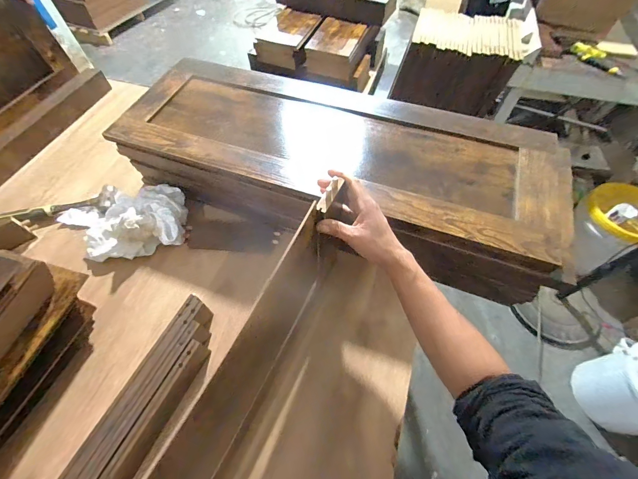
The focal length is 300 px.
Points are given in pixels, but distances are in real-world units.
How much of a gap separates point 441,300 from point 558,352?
4.369 ft

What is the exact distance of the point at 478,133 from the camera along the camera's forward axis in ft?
1.89

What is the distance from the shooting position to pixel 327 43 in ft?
6.32

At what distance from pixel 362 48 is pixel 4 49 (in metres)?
1.86

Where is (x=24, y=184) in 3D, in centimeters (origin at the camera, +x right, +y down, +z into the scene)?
(-70.4, -13.1, 71.3)

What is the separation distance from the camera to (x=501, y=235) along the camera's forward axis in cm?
45.3

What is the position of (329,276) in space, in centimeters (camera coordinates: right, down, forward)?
(2.0, 7.1, 56.9)

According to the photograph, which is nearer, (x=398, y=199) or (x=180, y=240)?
(x=398, y=199)

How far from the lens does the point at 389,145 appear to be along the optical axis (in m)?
0.55

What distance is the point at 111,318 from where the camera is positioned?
547mm

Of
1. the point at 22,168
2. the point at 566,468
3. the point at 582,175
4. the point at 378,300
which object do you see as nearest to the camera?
the point at 566,468

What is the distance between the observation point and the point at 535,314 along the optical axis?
1.36 metres

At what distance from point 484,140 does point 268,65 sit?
73.56 inches

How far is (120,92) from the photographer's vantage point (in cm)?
90.4

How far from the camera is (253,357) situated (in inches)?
20.25

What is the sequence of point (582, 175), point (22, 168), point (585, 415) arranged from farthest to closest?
point (582, 175) → point (585, 415) → point (22, 168)

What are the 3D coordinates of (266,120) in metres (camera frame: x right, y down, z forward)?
(-0.106, -0.242, 0.606)

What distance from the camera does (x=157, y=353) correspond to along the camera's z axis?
46.3cm

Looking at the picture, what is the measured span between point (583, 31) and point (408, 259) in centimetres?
134.3

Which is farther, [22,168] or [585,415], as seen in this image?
[585,415]

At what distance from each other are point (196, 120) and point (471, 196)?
0.55 metres

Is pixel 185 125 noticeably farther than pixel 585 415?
No

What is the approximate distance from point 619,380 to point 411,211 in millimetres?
1168
